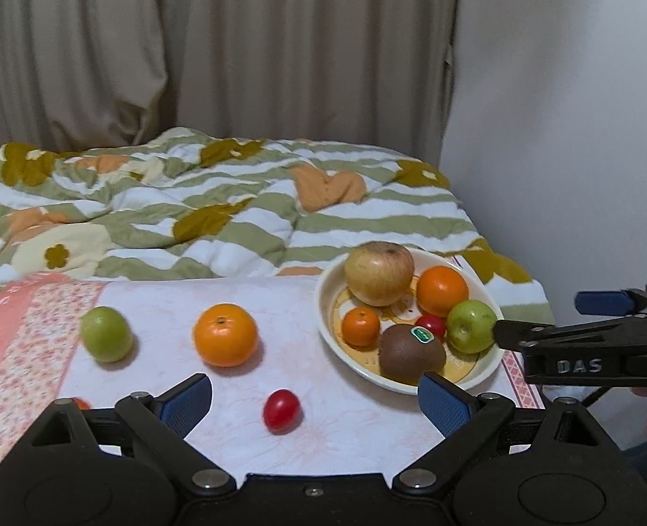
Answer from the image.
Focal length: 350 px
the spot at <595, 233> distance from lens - 615 millimeters.
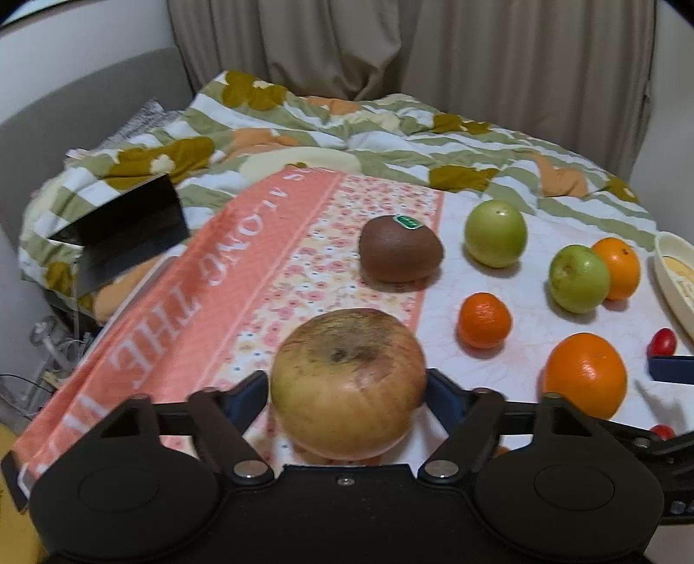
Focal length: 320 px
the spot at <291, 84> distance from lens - 1150 millimeters.
